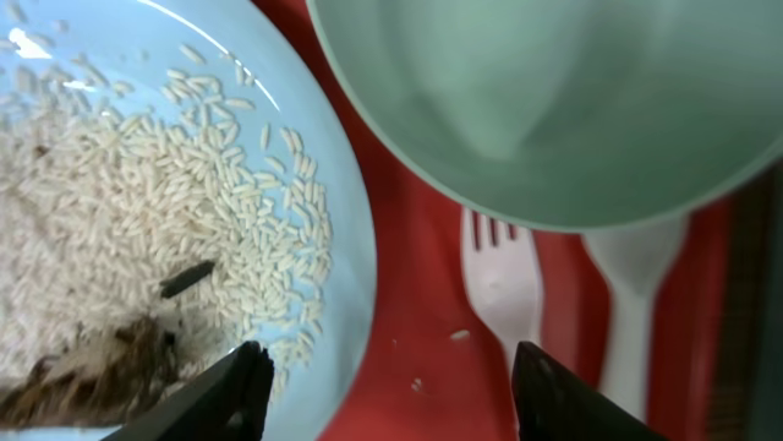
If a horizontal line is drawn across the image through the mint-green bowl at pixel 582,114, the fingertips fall below it.
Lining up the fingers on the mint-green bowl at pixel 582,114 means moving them 2.5 in to the right and 1.9 in up.
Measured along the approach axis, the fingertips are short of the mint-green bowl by 2.4 in.
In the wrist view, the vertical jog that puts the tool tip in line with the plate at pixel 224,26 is 2.9 in up.
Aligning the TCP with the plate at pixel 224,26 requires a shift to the left.
